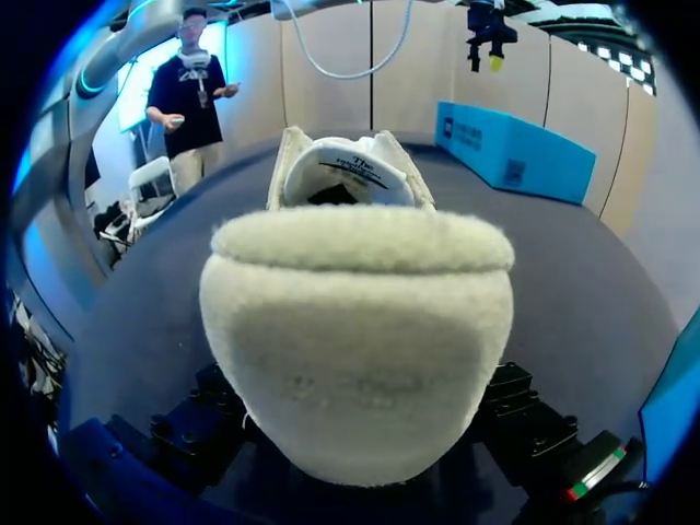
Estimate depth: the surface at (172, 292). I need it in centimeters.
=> It's 17.1 cm away.
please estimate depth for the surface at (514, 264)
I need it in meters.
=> Roughly 0.201 m.
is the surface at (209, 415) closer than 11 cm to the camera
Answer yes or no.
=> Yes
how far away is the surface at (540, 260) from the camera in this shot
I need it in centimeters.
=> Looks like 20.6 cm.
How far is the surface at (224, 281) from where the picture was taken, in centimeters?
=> Around 4.2 cm.
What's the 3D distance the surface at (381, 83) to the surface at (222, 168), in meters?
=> approx 1.316 m
